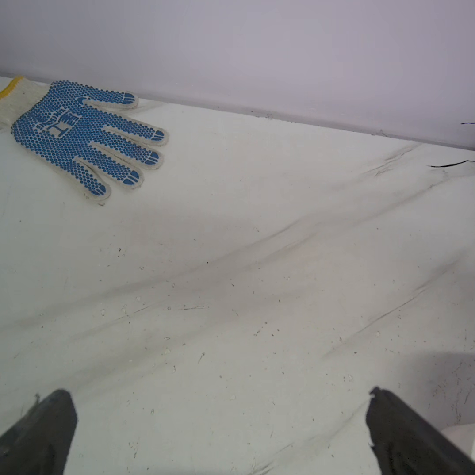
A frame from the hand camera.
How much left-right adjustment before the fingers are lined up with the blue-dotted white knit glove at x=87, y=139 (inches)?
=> Left 6.7 inches
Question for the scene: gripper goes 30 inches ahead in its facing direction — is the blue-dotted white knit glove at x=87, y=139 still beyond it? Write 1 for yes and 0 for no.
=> 0
